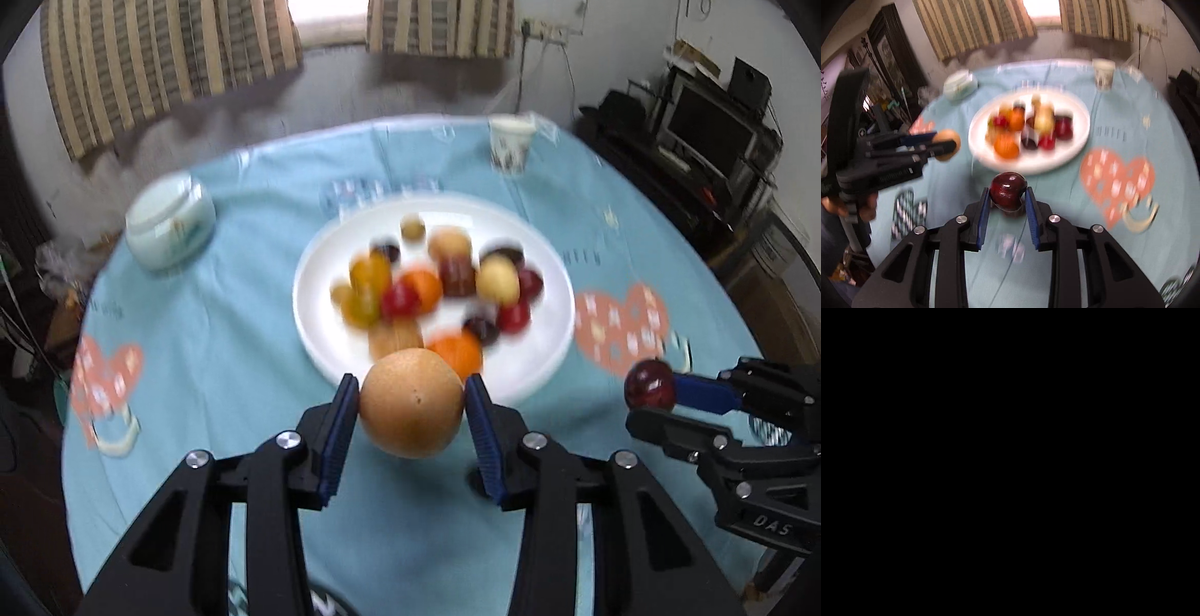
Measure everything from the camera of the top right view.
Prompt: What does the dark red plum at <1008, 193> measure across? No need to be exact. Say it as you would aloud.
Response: Three centimetres

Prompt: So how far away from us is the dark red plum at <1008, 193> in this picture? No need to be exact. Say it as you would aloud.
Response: Eleven centimetres

